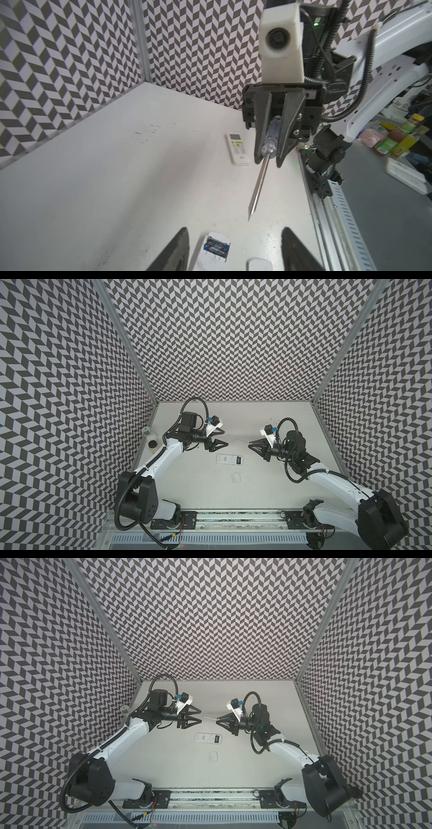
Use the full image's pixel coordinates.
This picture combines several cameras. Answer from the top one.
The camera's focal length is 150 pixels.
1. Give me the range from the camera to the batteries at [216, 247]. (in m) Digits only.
0.294
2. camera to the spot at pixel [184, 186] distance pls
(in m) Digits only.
0.375
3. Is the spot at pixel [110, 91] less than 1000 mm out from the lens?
yes
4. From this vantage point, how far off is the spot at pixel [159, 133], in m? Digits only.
0.483
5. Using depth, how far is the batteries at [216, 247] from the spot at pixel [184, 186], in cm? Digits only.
14.9
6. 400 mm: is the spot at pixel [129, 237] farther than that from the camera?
no
